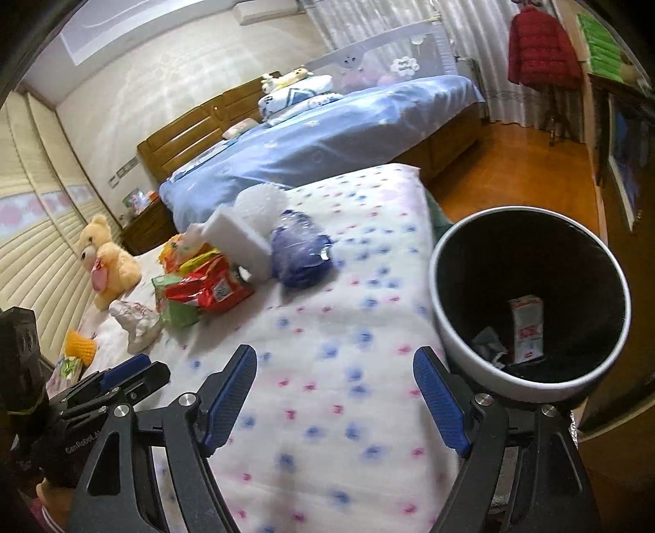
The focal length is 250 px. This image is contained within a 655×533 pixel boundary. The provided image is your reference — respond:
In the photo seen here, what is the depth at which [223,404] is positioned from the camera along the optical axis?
0.248ft

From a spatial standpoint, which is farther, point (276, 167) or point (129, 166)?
point (129, 166)

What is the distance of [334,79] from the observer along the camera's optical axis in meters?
1.797

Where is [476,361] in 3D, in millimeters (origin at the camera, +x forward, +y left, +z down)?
(136, -92, 51)

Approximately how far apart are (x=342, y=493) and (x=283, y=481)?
0.036m

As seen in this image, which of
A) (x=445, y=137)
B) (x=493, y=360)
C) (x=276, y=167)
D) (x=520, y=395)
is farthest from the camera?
(x=445, y=137)

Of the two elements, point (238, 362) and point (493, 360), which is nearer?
point (238, 362)

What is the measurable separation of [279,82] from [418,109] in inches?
47.61

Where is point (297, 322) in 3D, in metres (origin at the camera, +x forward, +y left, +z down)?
(0.193, 0.027, 0.031)

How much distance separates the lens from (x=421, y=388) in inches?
3.97

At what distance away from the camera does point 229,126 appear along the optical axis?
6.718ft

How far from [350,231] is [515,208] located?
0.604 ft

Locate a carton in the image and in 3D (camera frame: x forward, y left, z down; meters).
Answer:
(527,327), at (0.249, -0.251, 0.059)

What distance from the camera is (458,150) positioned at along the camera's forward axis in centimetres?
114.6

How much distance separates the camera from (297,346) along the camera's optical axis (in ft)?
0.584

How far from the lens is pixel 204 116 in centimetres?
185.3

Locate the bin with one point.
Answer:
[459, 327]

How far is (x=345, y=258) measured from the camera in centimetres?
22.3

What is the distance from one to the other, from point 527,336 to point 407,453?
262 millimetres
